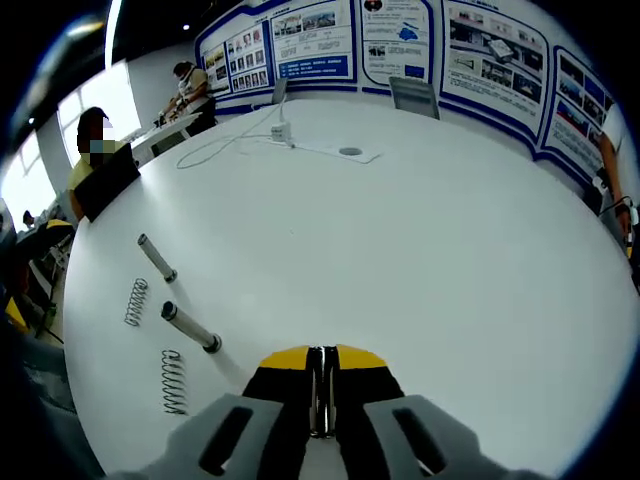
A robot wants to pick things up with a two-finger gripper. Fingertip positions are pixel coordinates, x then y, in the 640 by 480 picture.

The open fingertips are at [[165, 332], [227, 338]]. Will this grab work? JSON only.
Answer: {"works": true}

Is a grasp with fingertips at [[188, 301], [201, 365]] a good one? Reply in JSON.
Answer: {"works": true}

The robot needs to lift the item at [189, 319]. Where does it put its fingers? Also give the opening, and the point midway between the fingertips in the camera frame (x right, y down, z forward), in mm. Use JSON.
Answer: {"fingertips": [[166, 344], [225, 315]], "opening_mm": 53, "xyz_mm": [-86, 56, 112]}

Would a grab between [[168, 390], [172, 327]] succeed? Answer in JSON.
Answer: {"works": true}

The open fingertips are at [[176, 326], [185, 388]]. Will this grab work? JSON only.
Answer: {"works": false, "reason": "slips"}

